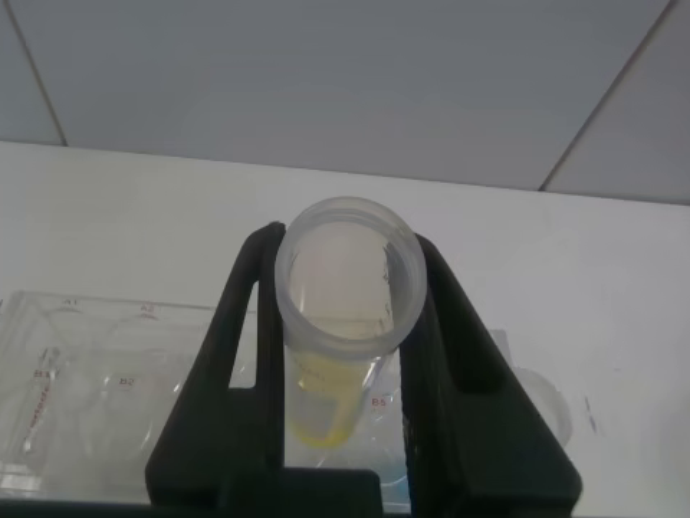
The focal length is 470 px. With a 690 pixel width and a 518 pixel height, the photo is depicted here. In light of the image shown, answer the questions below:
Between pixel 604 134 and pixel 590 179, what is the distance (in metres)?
0.046

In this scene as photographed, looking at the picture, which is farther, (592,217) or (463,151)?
(592,217)

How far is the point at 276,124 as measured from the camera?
0.352 meters

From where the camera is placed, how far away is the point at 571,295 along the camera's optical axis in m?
0.350

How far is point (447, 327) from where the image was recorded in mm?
90

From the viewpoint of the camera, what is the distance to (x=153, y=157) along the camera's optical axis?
36.8 cm

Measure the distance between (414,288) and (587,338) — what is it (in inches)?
11.10

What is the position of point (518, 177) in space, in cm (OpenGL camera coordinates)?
(14.2, 6.7, -40.3)

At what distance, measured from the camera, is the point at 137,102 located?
332 millimetres

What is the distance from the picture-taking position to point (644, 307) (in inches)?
13.98

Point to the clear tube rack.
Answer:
(58, 389)

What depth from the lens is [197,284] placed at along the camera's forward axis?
0.306 meters

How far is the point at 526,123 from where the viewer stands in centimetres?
35.9

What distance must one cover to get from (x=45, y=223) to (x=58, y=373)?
12.1 centimetres

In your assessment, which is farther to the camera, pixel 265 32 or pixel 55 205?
pixel 55 205

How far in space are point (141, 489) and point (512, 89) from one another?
33.9 cm

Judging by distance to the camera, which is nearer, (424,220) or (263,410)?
(263,410)

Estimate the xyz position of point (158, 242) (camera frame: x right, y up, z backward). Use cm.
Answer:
(-13.3, 1.2, -32.1)
